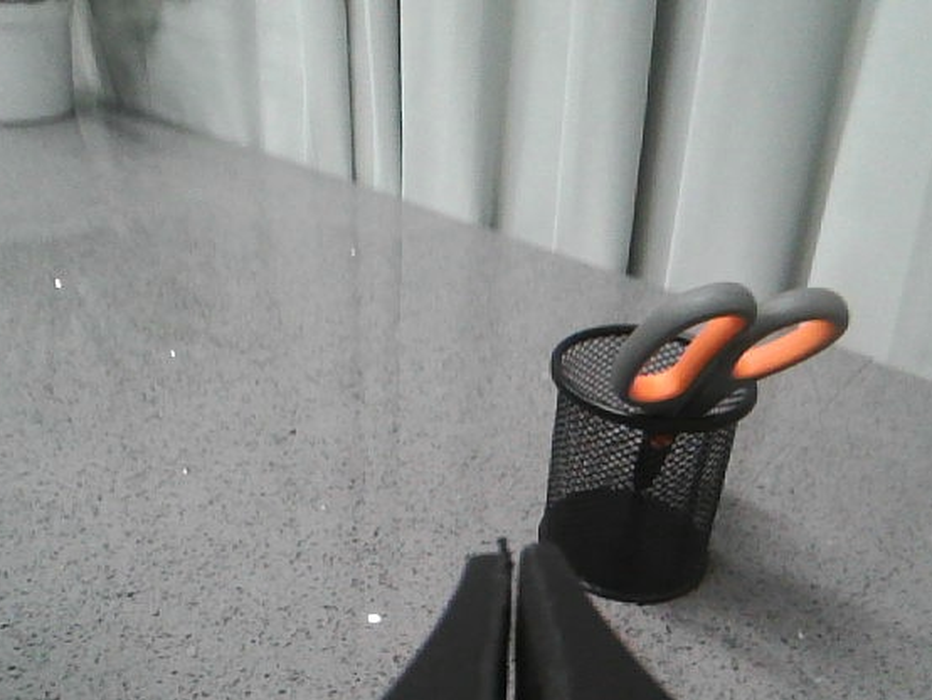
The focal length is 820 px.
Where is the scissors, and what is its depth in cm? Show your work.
Position in the image: (730, 354)
Edge pixels: (620, 394), (811, 288)
Span in pixels = √((811 − 620)² + (394 − 288)²) = 218 px
True span ≈ 7.5 cm
Distance from the camera = focal length × true span ÷ span in pixels = 820 × 7.5 ÷ 218 = 28.2 cm
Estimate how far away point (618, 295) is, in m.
0.683
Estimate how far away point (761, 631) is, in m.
0.362
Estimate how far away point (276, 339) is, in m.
0.562
